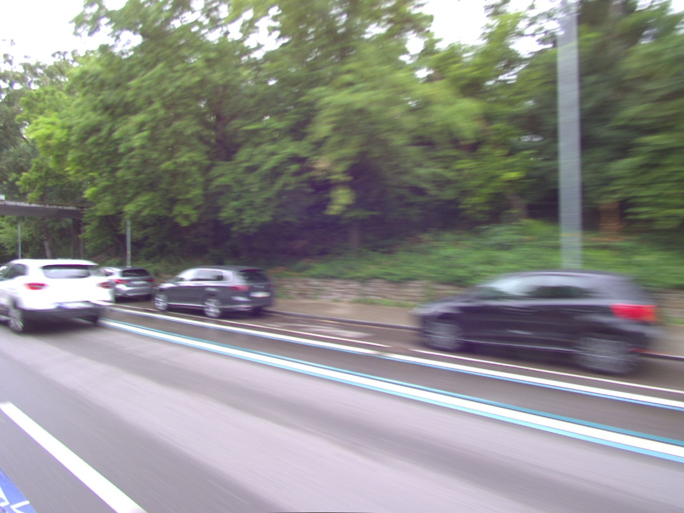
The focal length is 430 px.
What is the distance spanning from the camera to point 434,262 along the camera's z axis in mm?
15073

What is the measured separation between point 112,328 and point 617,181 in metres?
14.1

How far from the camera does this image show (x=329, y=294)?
15.9 metres

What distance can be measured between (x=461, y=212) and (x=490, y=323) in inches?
486

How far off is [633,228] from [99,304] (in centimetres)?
1470

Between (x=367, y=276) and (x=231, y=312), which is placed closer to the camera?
(x=231, y=312)

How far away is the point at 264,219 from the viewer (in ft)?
52.6

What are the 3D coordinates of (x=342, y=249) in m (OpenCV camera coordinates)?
(0.01, -0.27, 18.64)

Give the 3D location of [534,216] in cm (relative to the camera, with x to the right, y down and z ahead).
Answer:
(729, -146, 1657)

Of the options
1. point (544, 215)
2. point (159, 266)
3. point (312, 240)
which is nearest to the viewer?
point (544, 215)

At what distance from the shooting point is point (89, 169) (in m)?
16.7

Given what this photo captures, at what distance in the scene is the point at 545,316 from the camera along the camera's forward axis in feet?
21.7

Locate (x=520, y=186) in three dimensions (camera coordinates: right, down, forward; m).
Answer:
(6.23, -2.39, 15.24)

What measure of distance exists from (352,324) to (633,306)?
21.0ft

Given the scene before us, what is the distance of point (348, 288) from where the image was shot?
1549cm

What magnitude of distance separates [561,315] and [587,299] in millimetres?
410

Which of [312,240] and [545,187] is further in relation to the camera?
[312,240]

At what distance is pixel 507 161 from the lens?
1568cm

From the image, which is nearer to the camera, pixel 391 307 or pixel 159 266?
pixel 391 307

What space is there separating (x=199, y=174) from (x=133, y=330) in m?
7.69

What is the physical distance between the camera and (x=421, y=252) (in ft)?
50.9

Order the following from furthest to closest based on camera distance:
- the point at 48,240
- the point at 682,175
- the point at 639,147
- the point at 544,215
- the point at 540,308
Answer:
the point at 48,240 → the point at 544,215 → the point at 639,147 → the point at 682,175 → the point at 540,308

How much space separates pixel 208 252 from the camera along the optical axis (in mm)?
22190
